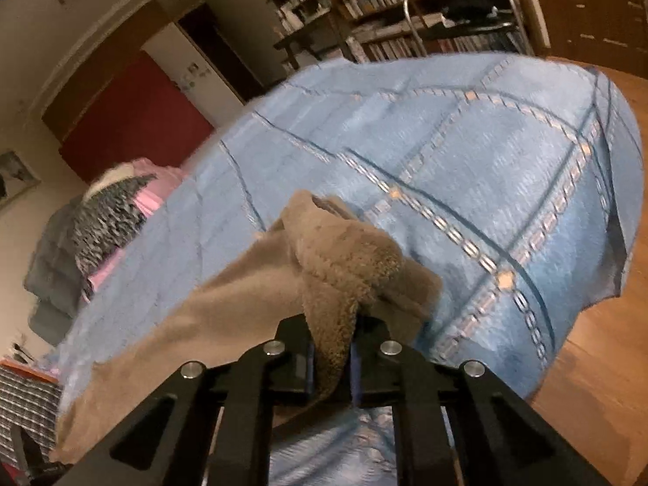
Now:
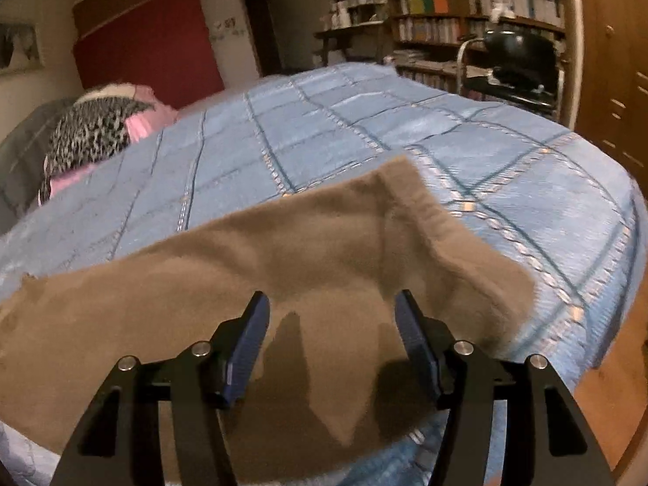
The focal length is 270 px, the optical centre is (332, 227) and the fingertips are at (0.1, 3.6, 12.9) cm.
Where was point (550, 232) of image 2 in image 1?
[475, 193]
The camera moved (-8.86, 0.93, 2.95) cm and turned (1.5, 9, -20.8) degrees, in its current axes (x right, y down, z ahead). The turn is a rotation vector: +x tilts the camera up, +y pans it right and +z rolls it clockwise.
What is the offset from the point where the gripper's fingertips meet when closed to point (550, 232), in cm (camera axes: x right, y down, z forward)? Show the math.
Same point in image 1: (475, 193)
Lens distortion: too large to triangulate
Estimated depth ~ 15.1 cm
Right of the camera ~ 16.1 cm
Down from the camera ~ 0.3 cm
Offset = (right, down, depth) - fingertips = (16.1, 0.3, 15.1) - (0.1, 3.6, 12.9) = (16.0, -3.3, 2.2) cm
If I closed now, would that point be between the fingertips? no
